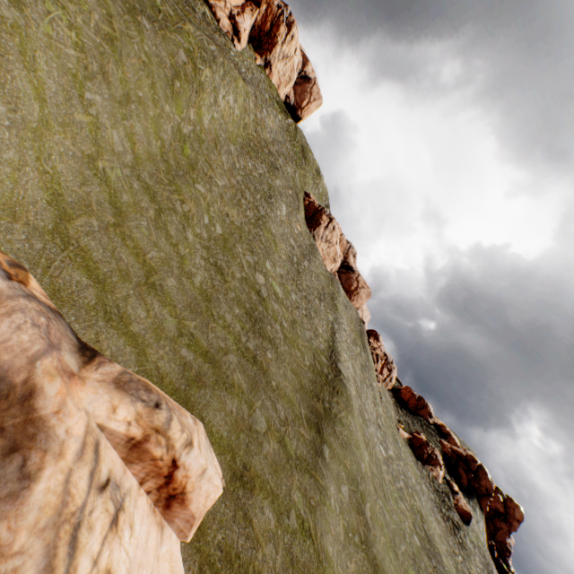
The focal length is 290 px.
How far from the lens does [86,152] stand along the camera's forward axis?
12984 mm

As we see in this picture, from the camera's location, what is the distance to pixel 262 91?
53.4 metres

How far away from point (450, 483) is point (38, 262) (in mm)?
57028

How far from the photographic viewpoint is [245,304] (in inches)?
856

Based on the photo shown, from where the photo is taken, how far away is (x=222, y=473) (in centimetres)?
1208

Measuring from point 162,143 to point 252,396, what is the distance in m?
17.8

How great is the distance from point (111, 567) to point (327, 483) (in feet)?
48.1

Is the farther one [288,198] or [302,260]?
[288,198]

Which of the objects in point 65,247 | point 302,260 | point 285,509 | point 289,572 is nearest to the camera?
point 65,247

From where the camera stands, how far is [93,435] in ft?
22.4

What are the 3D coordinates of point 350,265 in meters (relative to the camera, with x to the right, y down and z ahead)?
(13.14, -4.38, 59.66)

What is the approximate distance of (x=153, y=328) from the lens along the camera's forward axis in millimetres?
13125

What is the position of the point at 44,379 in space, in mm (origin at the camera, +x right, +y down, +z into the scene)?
(-5019, 1920, 5938)

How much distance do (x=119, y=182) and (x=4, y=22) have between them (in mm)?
6323

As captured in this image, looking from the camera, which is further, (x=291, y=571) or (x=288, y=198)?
(x=288, y=198)

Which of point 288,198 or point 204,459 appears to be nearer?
point 204,459

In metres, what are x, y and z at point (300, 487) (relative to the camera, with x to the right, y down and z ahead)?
(0.74, 10.68, 15.30)

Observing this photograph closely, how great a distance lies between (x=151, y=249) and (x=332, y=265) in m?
41.8

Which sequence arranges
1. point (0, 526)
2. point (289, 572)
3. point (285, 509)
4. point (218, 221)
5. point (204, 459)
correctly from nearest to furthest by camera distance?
point (0, 526) → point (204, 459) → point (289, 572) → point (285, 509) → point (218, 221)

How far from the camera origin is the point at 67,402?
624 centimetres

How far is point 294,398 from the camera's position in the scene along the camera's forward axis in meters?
20.1

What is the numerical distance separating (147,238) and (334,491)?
18.8 meters

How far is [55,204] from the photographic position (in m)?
10.9
